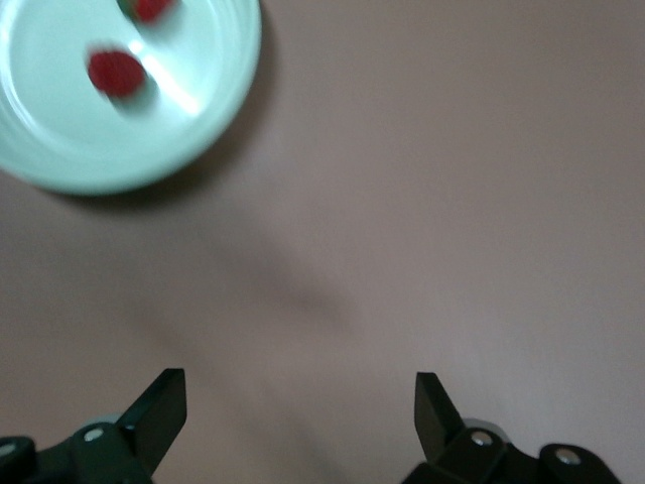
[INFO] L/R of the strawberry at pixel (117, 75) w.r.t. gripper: Left
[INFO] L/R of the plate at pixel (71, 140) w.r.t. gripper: Left
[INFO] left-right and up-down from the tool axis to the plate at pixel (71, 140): 15.1 centimetres left, then 12.2 centimetres up
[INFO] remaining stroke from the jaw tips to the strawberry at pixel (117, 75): 8.5 centimetres
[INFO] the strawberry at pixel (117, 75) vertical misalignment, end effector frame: 15.9 centimetres up
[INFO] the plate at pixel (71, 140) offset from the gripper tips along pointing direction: 9.2 centimetres
